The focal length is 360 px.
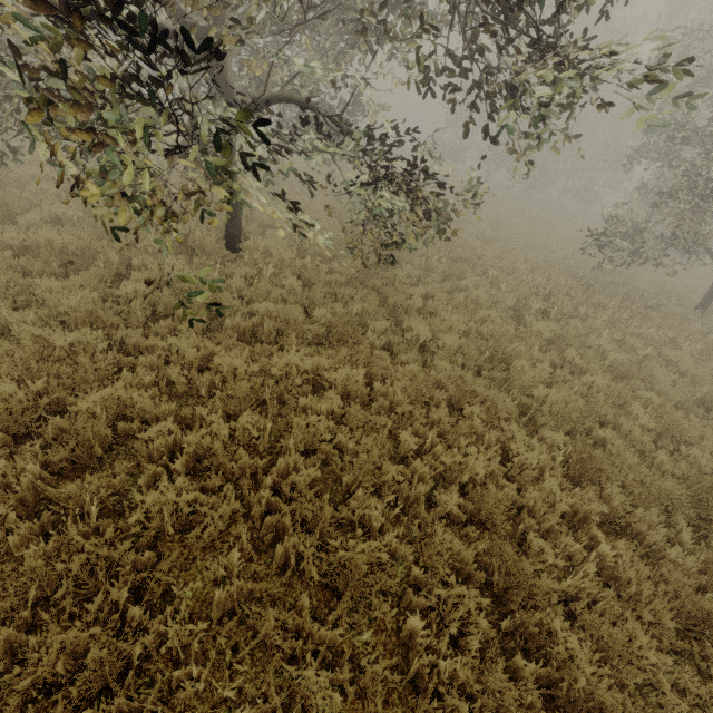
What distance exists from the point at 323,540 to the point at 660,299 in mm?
14812

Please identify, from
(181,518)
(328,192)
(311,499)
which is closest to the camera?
(181,518)

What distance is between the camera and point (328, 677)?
2627mm

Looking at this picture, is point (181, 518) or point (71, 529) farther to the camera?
point (181, 518)

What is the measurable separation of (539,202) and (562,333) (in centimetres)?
3322

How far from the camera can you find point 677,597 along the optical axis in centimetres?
405

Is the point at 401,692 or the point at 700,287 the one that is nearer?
the point at 401,692

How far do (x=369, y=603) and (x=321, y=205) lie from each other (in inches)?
569

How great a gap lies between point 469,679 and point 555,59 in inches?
222

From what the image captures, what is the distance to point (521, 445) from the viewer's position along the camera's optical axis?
527 centimetres

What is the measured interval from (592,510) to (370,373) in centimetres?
360

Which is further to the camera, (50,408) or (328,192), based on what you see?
(328,192)

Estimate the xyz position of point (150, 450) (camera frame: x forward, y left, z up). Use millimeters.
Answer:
(3941, 2272, -1041)

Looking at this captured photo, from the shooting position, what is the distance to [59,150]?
2.85m

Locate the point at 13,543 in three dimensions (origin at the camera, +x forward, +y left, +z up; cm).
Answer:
(303, 291, -159)

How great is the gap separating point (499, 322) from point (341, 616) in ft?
24.0

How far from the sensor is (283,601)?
331cm

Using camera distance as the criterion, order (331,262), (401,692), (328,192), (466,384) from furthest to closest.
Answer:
(328,192)
(331,262)
(466,384)
(401,692)

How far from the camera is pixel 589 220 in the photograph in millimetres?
31891

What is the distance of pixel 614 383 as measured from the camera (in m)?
7.53

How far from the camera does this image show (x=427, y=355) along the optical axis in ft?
24.0

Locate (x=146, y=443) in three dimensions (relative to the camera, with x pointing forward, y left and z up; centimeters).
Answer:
(416, 245, -102)

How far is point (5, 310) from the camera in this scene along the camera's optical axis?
5.01 metres
